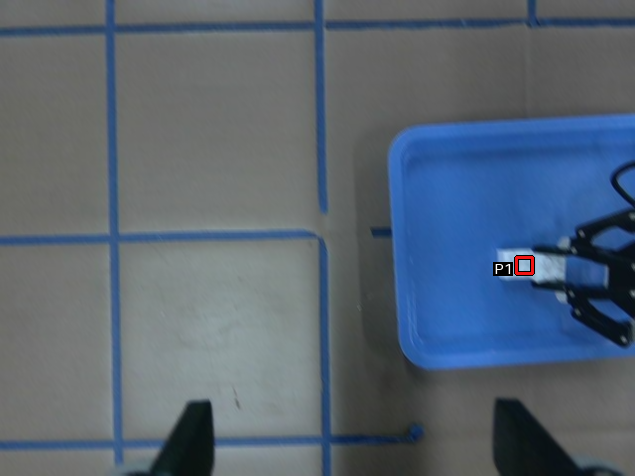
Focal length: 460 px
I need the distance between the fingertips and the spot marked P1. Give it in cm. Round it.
42 centimeters
